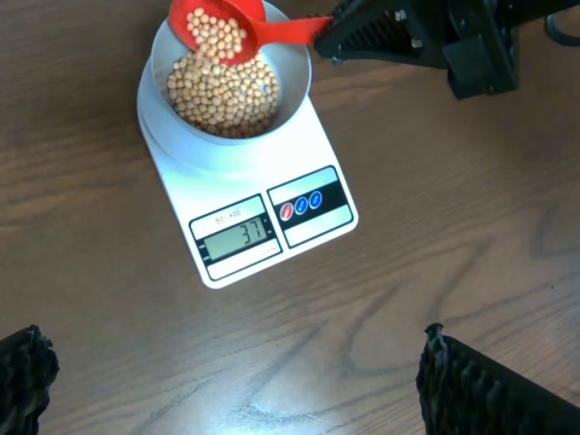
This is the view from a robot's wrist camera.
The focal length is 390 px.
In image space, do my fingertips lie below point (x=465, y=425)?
No.
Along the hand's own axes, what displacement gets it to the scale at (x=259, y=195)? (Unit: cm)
It's 1.6 centimeters right, 6.1 centimeters down and 24.6 centimeters forward in the gripper's frame.
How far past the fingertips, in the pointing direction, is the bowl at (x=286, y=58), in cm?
The bowl at (x=286, y=58) is 27.4 centimeters ahead.
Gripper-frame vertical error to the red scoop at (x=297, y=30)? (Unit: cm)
Move 7.0 centimeters up.
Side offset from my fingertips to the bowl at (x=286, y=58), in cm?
For the bowl at (x=286, y=58): 3.8 centimeters right.
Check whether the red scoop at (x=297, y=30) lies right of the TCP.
Yes.
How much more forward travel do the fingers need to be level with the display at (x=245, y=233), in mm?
Something like 228 millimeters.
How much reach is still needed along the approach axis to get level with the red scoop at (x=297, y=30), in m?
0.198 meters or so.
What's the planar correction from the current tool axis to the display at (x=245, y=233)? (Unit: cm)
It's 0.5 centimeters right and 9.0 centimeters down.
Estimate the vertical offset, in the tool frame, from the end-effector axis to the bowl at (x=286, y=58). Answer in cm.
The gripper's vertical error to the bowl at (x=286, y=58), expressed in its own frame, is 4.8 centimeters up.
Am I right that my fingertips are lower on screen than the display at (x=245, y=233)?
Yes.
